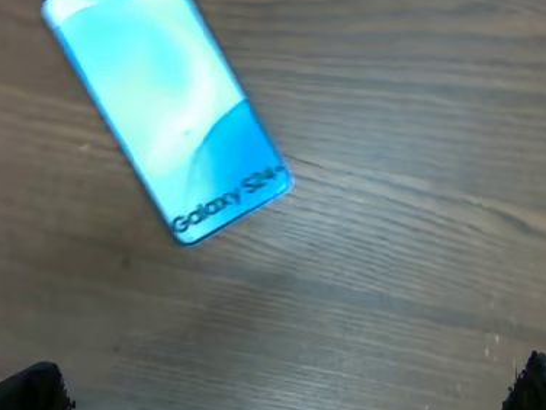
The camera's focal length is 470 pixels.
Estimate depth: the spot at pixel column 437, row 31. Report lengths in cm. Reply in plain English. It's about 28.2 cm away.
distance from camera to the spot at pixel column 79, row 214 in cm? Reply in plain English. Roughly 27.0 cm.
What's the spatial distance between the spot at pixel column 437, row 31 and the spot at pixel column 397, row 22 in cm? Reply in plain English. Approximately 2.6 cm.
Report the depth value at the spot at pixel column 286, row 269. Report lengths in cm. Reply in plain English. Close to 27.6 cm.
